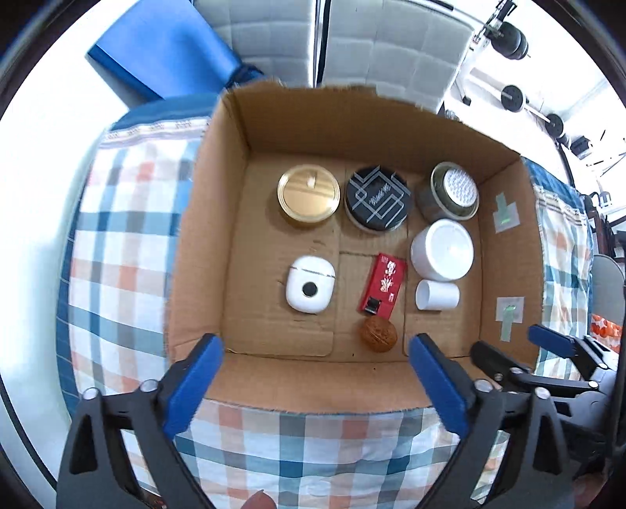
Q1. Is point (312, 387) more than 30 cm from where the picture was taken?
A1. No.

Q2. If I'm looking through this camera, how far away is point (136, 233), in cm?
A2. Maybe 23.9 cm.

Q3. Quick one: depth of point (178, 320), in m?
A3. It's roughly 0.143 m from the lens.

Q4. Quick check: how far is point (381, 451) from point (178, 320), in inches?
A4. My estimate is 10.7 in.

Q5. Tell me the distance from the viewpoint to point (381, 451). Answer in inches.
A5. Approximately 8.8 in.

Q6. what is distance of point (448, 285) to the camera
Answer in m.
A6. 0.228 m.

